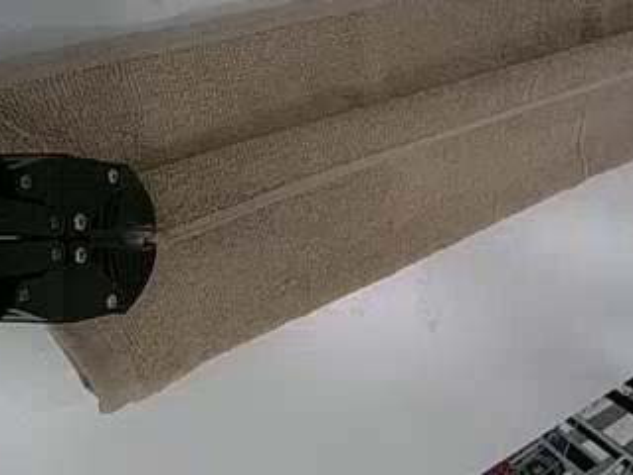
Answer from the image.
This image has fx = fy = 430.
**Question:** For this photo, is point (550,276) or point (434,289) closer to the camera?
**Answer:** Point (434,289).

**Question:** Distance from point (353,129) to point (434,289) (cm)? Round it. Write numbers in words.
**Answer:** Sixteen centimetres.

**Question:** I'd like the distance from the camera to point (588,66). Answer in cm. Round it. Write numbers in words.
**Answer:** Thirty centimetres.

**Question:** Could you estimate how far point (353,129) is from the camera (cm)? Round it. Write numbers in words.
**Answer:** Twenty-four centimetres.

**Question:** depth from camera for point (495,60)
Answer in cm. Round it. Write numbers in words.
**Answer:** Twenty-nine centimetres.

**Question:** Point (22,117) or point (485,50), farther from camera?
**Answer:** Point (485,50).

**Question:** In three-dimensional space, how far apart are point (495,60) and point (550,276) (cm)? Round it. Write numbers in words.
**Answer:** Twenty-four centimetres.

